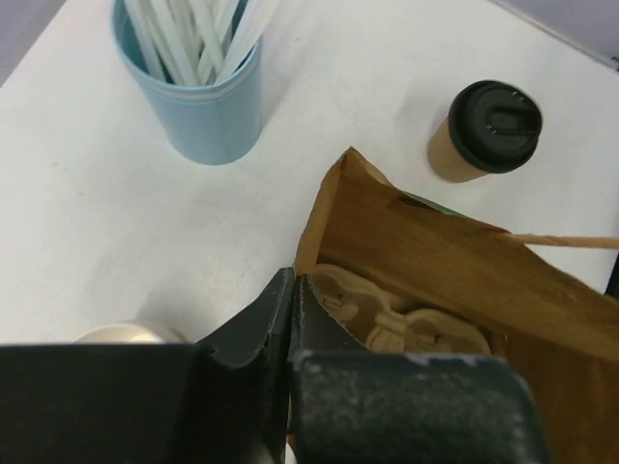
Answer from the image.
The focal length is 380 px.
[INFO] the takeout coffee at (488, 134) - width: 8.2 cm
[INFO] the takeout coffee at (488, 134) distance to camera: 33.6 cm
